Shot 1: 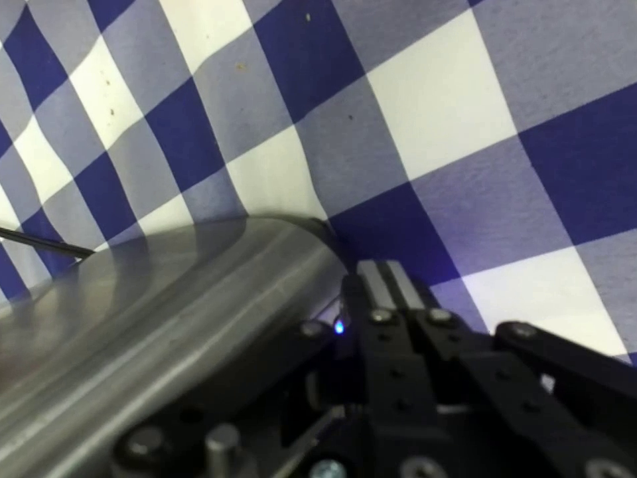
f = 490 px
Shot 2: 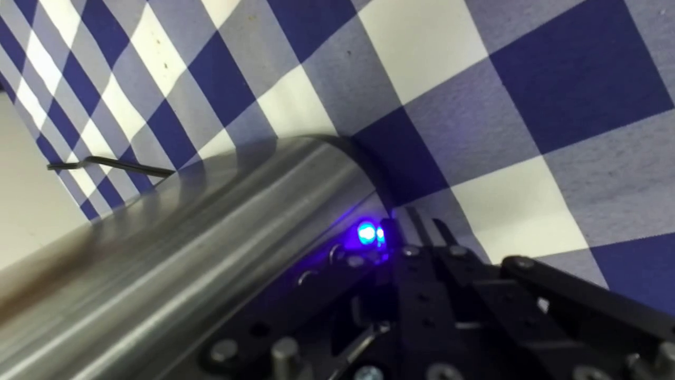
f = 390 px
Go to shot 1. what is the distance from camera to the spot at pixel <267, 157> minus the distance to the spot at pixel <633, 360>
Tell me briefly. 4.4cm, approximately.
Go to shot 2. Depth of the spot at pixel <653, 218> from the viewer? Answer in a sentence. I'd estimate 14.4cm.
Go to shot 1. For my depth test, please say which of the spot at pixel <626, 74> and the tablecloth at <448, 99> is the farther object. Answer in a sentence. The more distant is the tablecloth at <448, 99>.
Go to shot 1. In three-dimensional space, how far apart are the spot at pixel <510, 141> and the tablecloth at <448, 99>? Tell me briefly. About 2.7cm apart.
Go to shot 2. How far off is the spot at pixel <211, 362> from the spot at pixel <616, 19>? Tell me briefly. Just about 15.3cm.
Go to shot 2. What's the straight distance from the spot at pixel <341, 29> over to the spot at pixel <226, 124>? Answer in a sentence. I'd say 11.2cm.
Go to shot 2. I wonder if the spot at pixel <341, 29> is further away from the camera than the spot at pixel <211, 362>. Yes.
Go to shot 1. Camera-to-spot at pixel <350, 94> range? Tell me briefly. 19.9cm, roughly.
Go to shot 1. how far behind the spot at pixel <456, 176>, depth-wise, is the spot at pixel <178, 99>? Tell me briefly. 5.0cm more distance.
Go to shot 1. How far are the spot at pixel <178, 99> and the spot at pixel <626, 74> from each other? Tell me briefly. Looks like 18.6cm.
